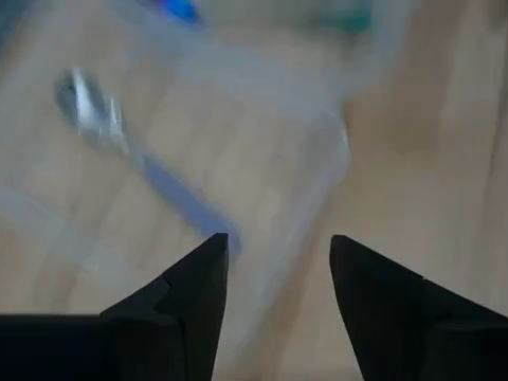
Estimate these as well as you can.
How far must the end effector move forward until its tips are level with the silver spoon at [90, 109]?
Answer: 14.5 cm
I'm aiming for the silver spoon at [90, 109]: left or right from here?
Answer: left
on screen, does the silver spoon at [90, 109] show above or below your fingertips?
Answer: above
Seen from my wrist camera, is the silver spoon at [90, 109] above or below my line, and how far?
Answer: up by 2.9 cm
